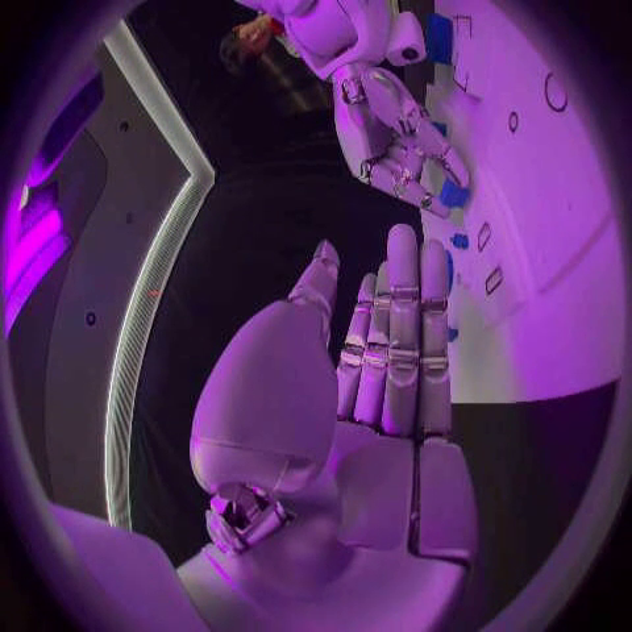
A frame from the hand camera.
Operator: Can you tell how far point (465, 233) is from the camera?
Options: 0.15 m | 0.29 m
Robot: 0.15 m
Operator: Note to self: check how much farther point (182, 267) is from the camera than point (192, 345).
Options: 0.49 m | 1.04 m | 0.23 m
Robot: 0.23 m
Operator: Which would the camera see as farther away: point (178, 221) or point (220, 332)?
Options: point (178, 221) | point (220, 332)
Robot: point (178, 221)
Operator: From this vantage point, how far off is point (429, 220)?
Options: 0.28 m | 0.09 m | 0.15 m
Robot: 0.28 m
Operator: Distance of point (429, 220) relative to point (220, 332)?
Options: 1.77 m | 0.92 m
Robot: 0.92 m
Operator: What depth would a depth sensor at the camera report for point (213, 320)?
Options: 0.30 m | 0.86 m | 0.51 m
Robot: 0.86 m
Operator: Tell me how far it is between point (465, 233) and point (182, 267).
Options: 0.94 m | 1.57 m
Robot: 1.57 m
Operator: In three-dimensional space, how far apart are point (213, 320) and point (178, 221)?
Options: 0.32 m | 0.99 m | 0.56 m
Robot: 0.99 m
